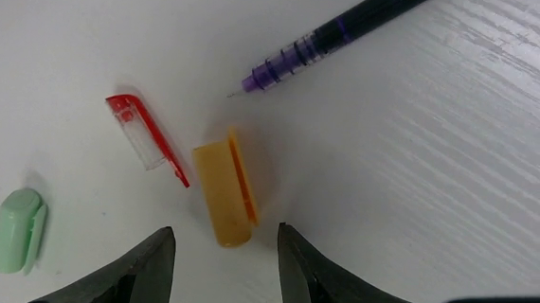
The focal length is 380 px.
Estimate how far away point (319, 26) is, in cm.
12.7
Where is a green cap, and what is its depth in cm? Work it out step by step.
Pixel: (23, 211)
Endpoints: (13, 272), (27, 188)
Span in the image = √((27 − 13)² + (272 − 188)²) = 85 px
Real span ≈ 4.4 cm
Depth = focal length × real span ÷ span in the image = 380 × 4.4 ÷ 85 = 19.7 cm
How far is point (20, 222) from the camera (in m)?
0.183
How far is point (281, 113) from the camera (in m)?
0.139
